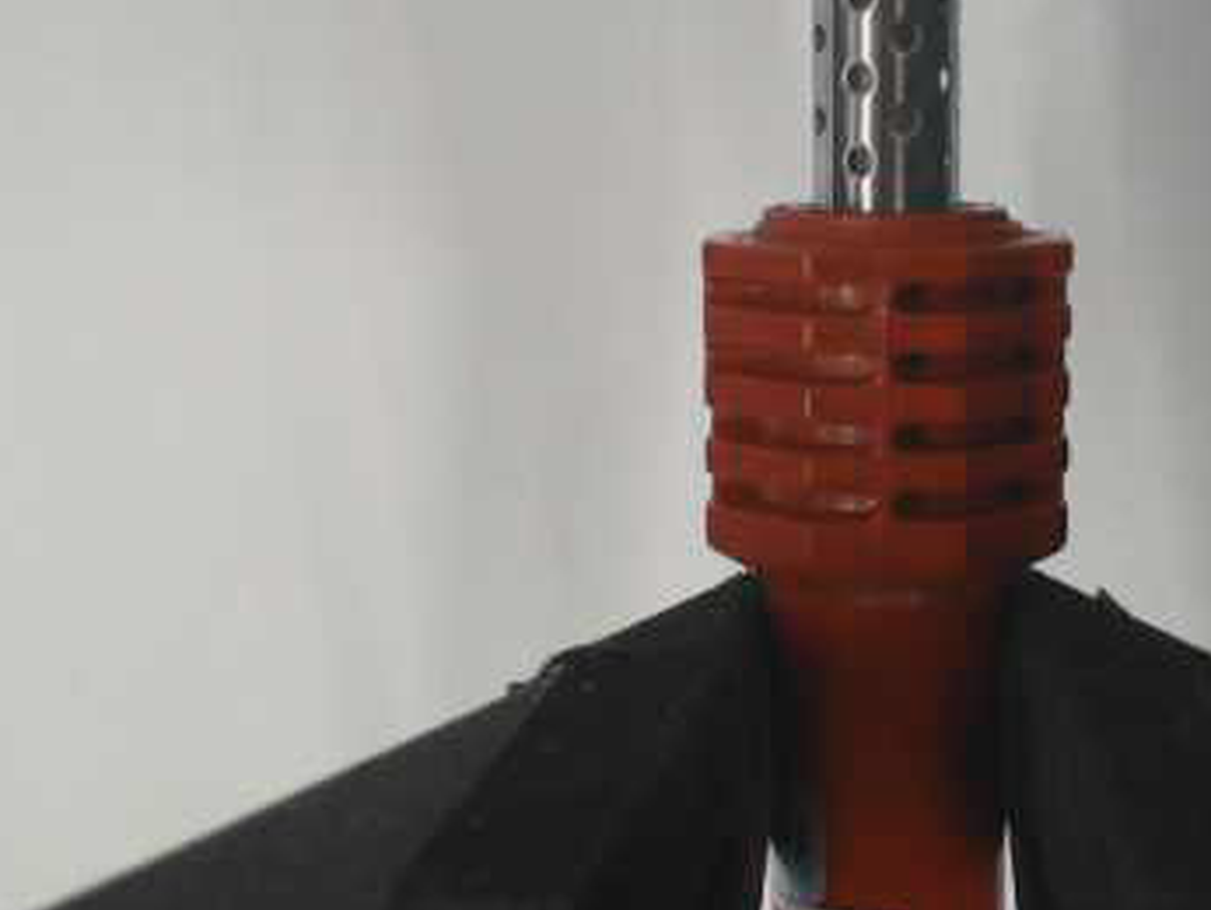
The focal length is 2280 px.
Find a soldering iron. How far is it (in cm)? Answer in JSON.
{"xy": [883, 715], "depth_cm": 15.0}
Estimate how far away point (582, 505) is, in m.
0.214
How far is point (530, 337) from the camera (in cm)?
20.5
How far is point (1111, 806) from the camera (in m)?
0.101
